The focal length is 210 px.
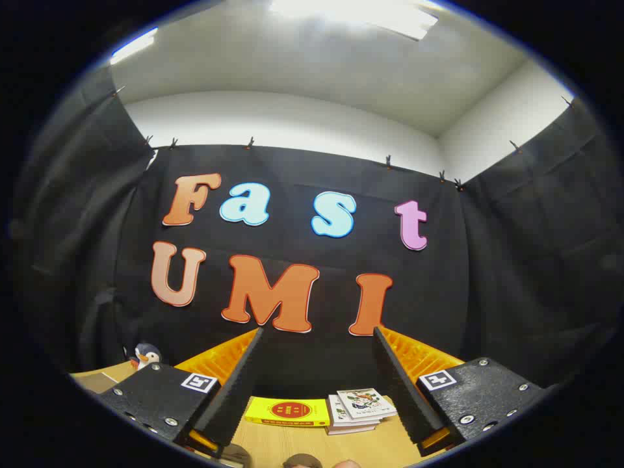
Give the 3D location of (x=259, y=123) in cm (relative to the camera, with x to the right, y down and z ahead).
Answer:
(-45.1, -106.1, 153.0)

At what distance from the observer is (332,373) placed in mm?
652

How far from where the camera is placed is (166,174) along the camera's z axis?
3.359ft

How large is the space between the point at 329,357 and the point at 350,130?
76.03 inches

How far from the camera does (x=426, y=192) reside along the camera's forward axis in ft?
3.469

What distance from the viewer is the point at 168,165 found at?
105.5cm

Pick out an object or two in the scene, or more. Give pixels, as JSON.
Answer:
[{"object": "wooden table", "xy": [288, 446]}, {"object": "yellow book", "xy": [288, 412]}, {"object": "penguin toy", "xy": [145, 356]}]

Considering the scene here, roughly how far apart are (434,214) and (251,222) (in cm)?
91.1

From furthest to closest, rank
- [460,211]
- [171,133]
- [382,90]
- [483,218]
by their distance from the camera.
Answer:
[382,90] > [171,133] > [460,211] > [483,218]

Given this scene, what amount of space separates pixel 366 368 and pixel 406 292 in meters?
0.404

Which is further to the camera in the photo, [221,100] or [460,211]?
[221,100]

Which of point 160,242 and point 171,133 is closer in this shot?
point 160,242

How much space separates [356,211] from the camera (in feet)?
3.118

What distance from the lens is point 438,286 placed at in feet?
2.723

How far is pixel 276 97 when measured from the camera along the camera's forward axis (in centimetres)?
170.4

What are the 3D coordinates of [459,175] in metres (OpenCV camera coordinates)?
(1.397, -0.669, 1.622)

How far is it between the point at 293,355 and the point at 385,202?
2.899ft

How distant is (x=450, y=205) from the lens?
103.7 centimetres
